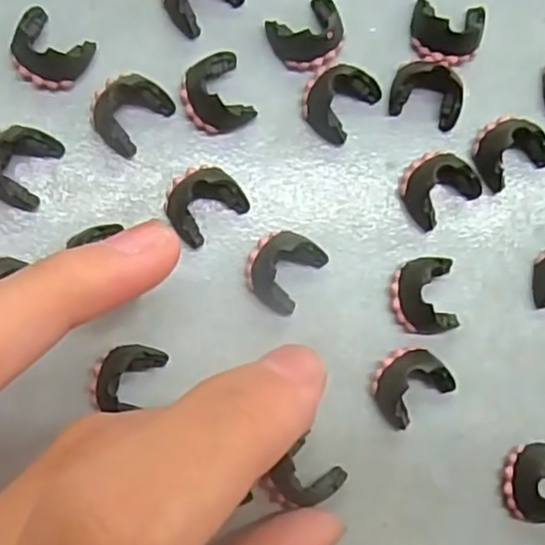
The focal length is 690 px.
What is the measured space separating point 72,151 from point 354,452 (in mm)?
85

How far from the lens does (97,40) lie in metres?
0.145

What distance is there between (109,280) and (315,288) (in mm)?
52

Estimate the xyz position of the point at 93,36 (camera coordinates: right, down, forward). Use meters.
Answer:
(-0.038, -0.050, 0.145)

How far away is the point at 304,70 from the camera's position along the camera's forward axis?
0.150 m

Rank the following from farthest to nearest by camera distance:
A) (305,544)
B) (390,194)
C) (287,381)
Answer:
(390,194), (305,544), (287,381)

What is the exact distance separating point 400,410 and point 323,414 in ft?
0.051

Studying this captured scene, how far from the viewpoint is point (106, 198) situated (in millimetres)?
142

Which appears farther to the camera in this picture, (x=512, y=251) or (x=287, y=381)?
(x=512, y=251)

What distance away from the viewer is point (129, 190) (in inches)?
5.65

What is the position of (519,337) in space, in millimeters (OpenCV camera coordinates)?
(53, 14, 151)

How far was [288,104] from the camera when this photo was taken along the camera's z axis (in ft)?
0.491

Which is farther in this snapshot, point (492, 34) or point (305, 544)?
point (492, 34)

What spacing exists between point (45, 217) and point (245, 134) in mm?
45

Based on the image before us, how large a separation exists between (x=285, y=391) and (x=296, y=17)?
0.093 meters

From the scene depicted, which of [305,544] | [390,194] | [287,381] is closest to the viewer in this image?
[287,381]

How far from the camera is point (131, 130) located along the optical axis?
0.144m

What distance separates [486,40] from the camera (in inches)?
6.19

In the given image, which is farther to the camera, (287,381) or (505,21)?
(505,21)

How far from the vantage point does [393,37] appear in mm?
155

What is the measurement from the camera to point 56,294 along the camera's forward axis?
4.08 inches

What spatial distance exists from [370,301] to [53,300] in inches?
2.75

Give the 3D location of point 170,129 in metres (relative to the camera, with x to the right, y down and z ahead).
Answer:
(-0.022, -0.030, 0.146)
